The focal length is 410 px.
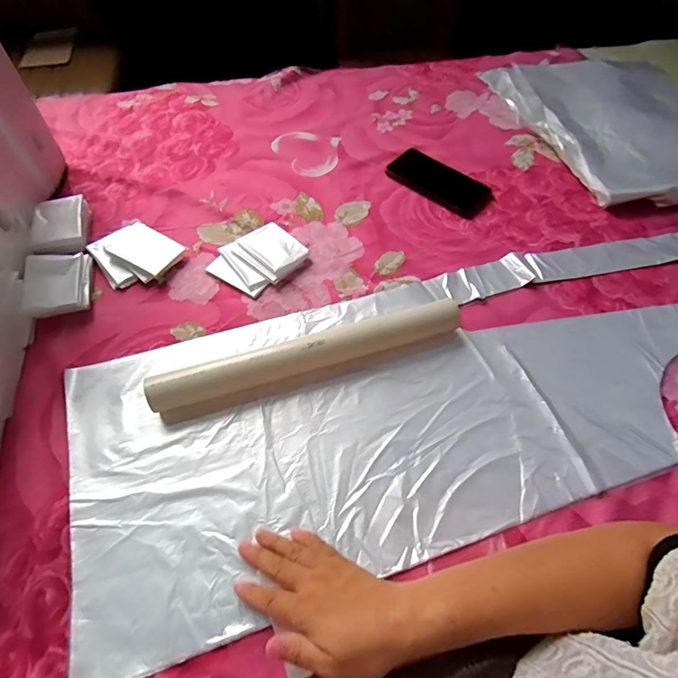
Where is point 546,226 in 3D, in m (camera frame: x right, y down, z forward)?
(0.309, -0.167, 0.604)

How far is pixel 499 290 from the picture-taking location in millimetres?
541

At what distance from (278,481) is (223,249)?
1.046 ft

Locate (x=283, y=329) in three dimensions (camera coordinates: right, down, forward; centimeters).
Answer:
(-6.8, -1.2, 49.6)

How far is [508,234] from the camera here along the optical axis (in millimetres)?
599

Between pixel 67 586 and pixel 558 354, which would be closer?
pixel 67 586

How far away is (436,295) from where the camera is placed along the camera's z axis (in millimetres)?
536

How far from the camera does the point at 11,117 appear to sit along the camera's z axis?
0.519 meters

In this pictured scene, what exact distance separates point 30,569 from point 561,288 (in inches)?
25.80

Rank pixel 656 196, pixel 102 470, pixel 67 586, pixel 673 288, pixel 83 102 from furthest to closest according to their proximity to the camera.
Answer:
1. pixel 83 102
2. pixel 656 196
3. pixel 673 288
4. pixel 102 470
5. pixel 67 586

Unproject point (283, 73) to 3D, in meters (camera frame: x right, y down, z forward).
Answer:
(-0.109, -0.516, 0.790)

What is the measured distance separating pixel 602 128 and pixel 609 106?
6.3cm

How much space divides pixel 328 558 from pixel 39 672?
24.3 cm

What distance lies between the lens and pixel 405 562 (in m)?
0.371

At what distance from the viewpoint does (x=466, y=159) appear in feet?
2.230

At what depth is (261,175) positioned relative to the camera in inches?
25.47

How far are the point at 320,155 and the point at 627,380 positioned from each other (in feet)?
1.810

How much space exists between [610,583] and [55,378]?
1.802 ft

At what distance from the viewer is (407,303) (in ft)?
1.732

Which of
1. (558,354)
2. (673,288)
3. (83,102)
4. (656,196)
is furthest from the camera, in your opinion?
(83,102)

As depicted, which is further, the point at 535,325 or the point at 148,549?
the point at 535,325

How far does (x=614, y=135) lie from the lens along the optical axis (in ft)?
2.269

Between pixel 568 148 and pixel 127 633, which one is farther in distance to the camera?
pixel 568 148
